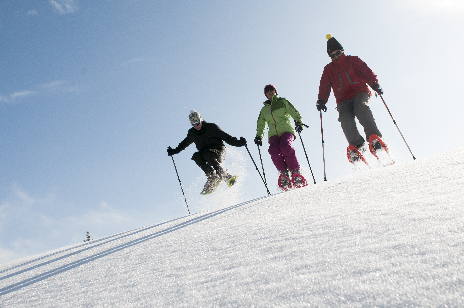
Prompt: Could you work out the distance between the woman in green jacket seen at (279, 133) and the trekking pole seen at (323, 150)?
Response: 0.71 metres

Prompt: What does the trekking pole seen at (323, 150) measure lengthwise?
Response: 1.10 metres

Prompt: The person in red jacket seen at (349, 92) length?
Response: 1.65 metres

